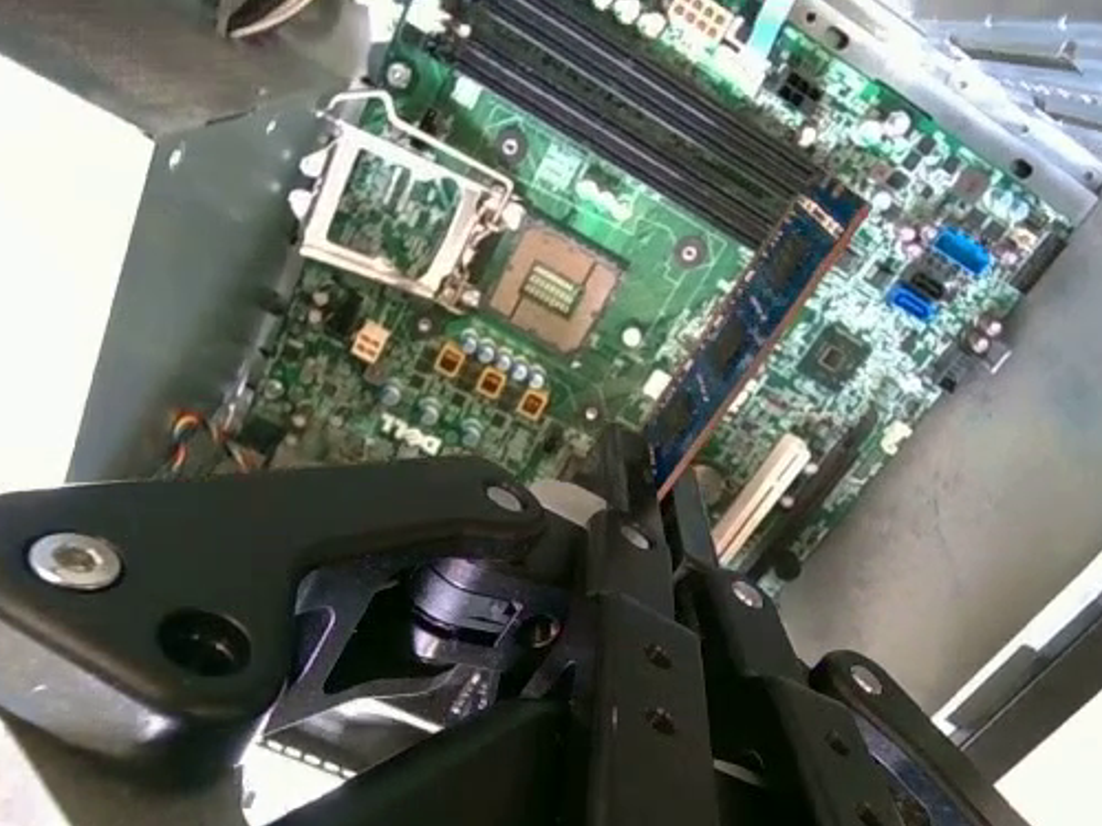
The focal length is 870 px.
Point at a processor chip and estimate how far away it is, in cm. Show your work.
Pixel: (556, 285)
Edges: (508, 262), (598, 313)
Apparent size = sqrt((598 - 508)^2 + (313 - 262)^2) = 103 px
Actual size ≈ 3.9 cm
Distance from the camera = focal length * actual size / apparent size = 870 * 3.9 / 103 = 32.9 cm
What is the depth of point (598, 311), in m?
0.337
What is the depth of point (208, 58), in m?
0.246
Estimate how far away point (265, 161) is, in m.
0.255
